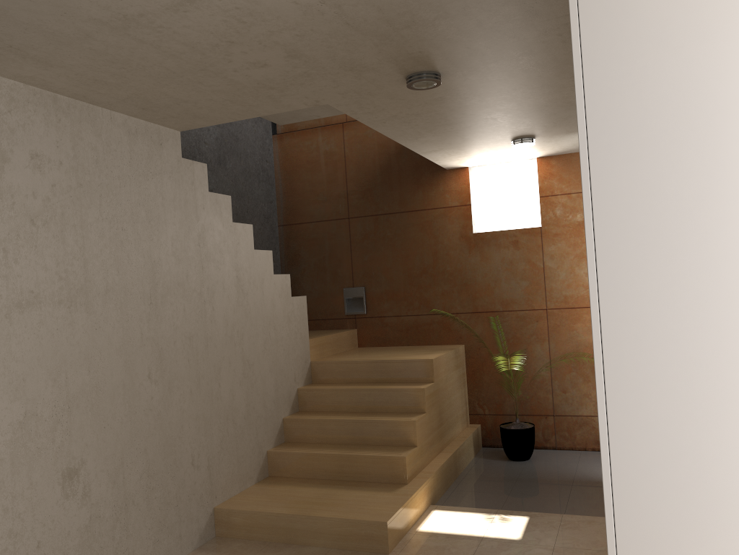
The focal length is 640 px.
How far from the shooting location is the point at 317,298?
636cm

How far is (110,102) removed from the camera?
326 cm

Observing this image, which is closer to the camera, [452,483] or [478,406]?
[452,483]

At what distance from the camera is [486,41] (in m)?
2.76

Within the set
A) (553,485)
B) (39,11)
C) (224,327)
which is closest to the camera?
(39,11)

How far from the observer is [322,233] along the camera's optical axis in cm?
633

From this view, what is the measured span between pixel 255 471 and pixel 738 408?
11.6 feet

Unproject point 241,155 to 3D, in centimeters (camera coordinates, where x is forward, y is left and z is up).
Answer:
(598, 120, 114)

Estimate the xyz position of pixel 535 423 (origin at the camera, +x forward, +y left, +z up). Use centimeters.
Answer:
(558, -144, -127)

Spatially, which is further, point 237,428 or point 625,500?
point 237,428

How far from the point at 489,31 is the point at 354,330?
3.87m

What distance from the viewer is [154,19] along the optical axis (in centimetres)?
233

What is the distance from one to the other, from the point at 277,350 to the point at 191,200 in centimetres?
139

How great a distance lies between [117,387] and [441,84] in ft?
7.51

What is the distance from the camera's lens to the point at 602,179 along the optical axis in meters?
1.59

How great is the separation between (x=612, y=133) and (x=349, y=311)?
15.6 ft

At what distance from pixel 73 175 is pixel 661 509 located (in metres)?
2.87

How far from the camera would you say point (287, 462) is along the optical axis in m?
4.51

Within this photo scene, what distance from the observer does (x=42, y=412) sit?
288 cm

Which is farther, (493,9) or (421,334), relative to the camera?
(421,334)

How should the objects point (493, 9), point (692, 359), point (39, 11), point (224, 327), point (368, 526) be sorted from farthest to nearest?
point (224, 327)
point (368, 526)
point (493, 9)
point (39, 11)
point (692, 359)

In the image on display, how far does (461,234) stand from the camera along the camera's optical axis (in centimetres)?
580

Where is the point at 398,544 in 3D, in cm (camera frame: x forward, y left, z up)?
(366, -16, -152)
